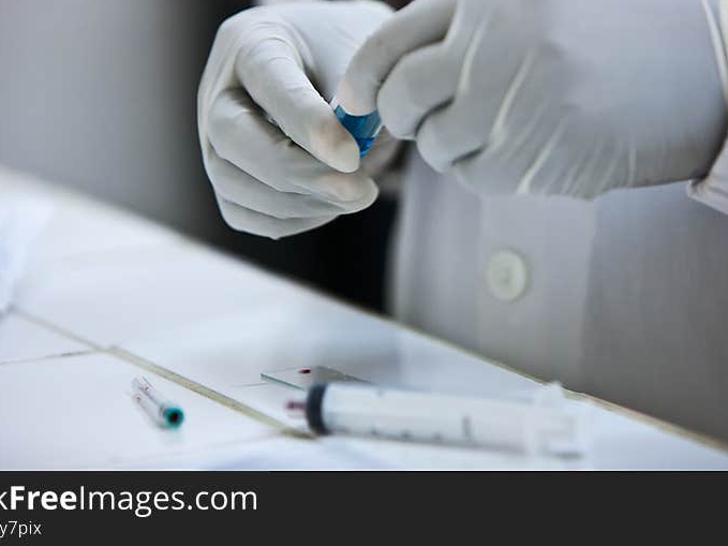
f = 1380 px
<question>Could you tell me the width of the syringe at (441, 418) in millimeters?</question>
<answer>About 16 mm</answer>
<question>Along the viewing direction, how far away is the white latex glove at (559, 79) in millimeters?</question>
<answer>About 478 mm</answer>
<question>What depth does the camera see the syringe at (441, 418) at in millimeters?</question>
<answer>About 470 mm</answer>
